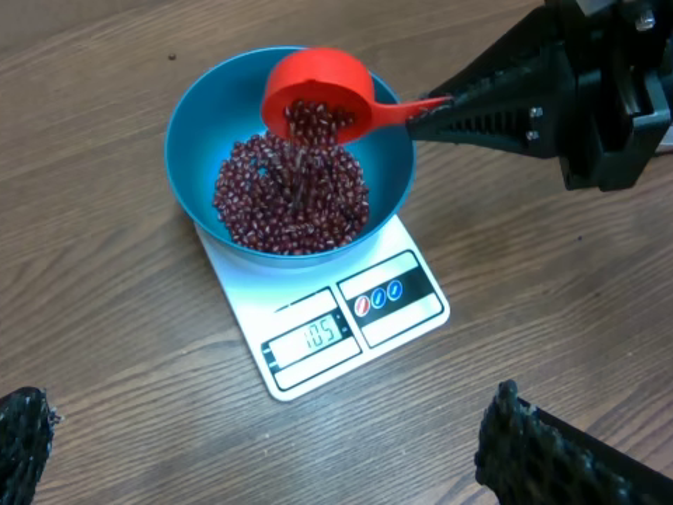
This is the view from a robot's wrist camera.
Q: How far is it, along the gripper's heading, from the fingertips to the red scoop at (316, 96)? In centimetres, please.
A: 18.2 cm
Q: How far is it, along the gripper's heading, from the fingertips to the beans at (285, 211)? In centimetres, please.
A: 25.2 cm
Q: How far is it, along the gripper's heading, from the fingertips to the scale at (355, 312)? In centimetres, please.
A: 21.9 cm
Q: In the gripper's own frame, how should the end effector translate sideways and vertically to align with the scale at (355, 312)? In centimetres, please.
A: right 6.2 cm, then down 11.9 cm
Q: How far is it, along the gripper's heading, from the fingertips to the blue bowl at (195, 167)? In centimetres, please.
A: 26.1 cm
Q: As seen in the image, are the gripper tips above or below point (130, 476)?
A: above
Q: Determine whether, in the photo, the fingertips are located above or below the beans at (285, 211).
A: below
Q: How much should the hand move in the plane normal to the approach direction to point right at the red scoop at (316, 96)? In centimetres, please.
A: right 2.3 cm, then up 4.1 cm
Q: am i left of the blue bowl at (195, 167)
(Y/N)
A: N
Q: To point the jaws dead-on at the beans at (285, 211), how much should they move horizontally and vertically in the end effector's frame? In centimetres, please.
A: right 0.9 cm, then down 5.0 cm
